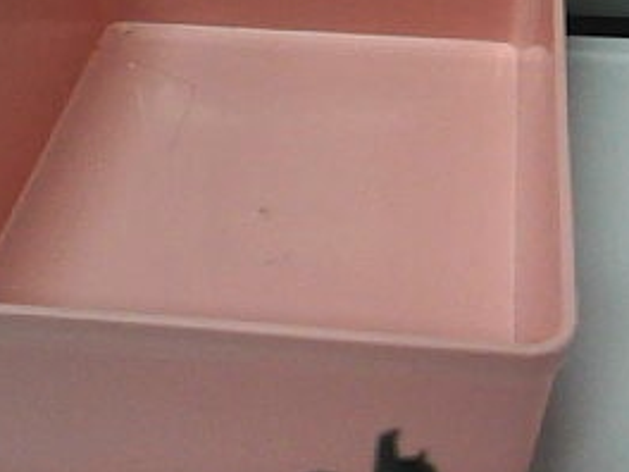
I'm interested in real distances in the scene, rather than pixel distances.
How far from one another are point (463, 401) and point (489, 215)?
0.183 meters

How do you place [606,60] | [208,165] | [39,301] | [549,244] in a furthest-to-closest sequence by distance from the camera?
[606,60], [208,165], [39,301], [549,244]

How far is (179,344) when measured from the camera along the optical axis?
1.095ft

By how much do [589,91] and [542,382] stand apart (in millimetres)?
285

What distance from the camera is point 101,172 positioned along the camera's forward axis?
53.4 cm

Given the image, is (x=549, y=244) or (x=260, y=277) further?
(x=260, y=277)

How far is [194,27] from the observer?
0.623 metres

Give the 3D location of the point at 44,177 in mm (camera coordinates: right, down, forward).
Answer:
(-122, -26, 533)

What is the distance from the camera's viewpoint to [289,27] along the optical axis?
616 mm

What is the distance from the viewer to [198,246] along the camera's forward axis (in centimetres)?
49.7

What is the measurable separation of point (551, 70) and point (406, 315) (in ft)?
0.363

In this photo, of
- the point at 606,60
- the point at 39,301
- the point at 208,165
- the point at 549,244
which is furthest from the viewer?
the point at 606,60

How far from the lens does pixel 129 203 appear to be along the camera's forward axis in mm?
519

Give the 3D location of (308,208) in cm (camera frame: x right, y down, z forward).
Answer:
(-0.3, -1.2, 51.4)

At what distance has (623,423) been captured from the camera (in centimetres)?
42.5

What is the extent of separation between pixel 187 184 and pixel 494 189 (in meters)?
0.138

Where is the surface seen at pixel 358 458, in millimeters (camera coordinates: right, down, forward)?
(14, 69, 364)

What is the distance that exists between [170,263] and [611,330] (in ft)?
0.595

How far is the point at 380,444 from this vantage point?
0.334 meters

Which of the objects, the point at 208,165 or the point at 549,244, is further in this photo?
the point at 208,165

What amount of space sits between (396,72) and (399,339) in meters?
0.290

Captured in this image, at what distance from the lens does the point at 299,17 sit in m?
0.612
